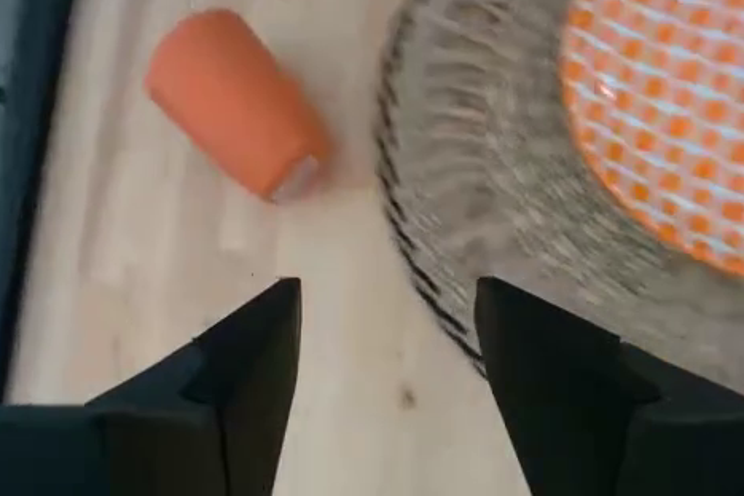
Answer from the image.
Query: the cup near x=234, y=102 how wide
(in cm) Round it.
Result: About 7 centimetres.
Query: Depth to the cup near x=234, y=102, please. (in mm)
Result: I'd estimate 287 millimetres.
